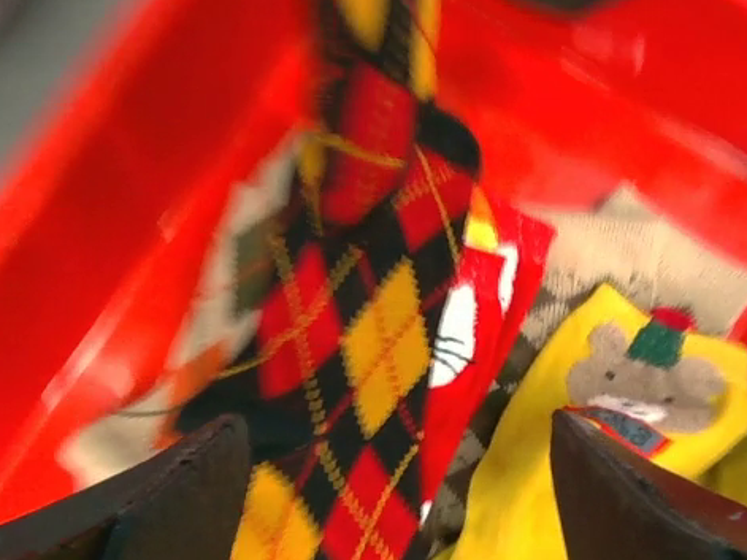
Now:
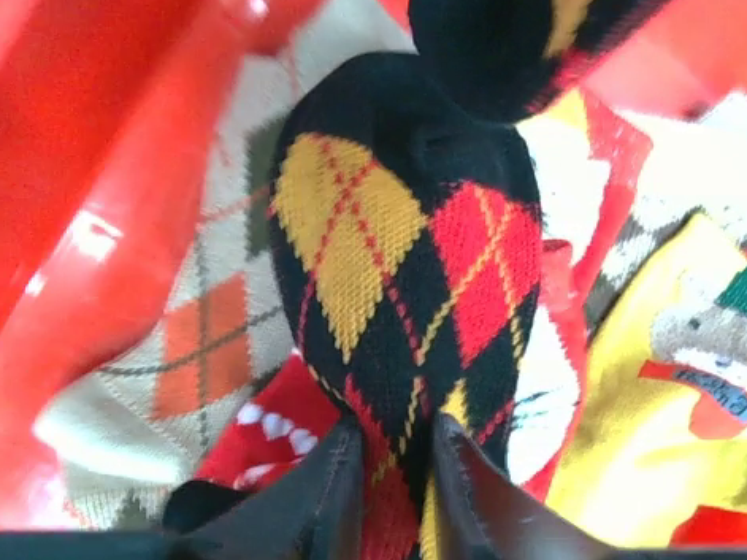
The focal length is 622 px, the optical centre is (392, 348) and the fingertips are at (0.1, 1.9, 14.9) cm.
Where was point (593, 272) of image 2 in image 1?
[512, 335]
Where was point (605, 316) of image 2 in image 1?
[526, 370]
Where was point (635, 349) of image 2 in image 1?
[552, 397]
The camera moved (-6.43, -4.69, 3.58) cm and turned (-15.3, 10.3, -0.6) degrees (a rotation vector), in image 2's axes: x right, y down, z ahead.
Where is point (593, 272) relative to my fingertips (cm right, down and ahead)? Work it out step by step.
Same point in image 1: (512, 335)
Lens distortion: small
Without the rotation = (512, 335) rotated by (15.3, -10.3, 0.6) degrees = (402, 166)
Disparity in x = 402 - 593 = -191 px
Pixels from centre = 402 - 392 = 10 px
Depth = (focal length × move right - pixels from centre × move ahead) / disparity = (622 × (-6.43) - 10 × 3.58) / (-191) = (-3999.46 - 35.8) / (-191) = -4035.26 / (-191) = 21.1 cm
Right of the camera = (x - centre x) × depth / focal length = (593 - 392) × 21.1 / 622 = 6.8 cm
Down from the camera = (y - centre y) × depth / focal length = (272 - 348) × 21.1 / 622 = -2.6 cm
From the fingertips = (right, down, depth) - fingertips = (6.8, -2.6, 21.1) - (0.1, 1.9, 14.9) = (6.7, -4.5, 6.2) cm
Between the fingers? no
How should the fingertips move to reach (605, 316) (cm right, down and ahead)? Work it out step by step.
Same point in image 1: (526, 370)
Lens distortion: small
Without the rotation = (526, 370) rotated by (15.3, -10.3, 0.6) degrees = (414, 203)
Disparity in x = 414 - 605 = -191 px
Pixels from centre = 414 - 392 = 22 px
Depth = (focal length × move right - pixels from centre × move ahead) / disparity = (622 × (-6.43) - 22 × 3.58) / (-191) = (-3999.46 - 78.76) / (-191) = -4078.22 / (-191) = 21.4 cm
Right of the camera = (x - centre x) × depth / focal length = (605 - 392) × 21.4 / 622 = 7.3 cm
Down from the camera = (y - centre y) × depth / focal length = (316 - 348) × 21.4 / 622 = -1.1 cm
From the fingertips = (right, down, depth) - fingertips = (7.3, -1.1, 21.4) - (0.1, 1.9, 14.9) = (7.2, -3.0, 6.5) cm
Between the fingers? no
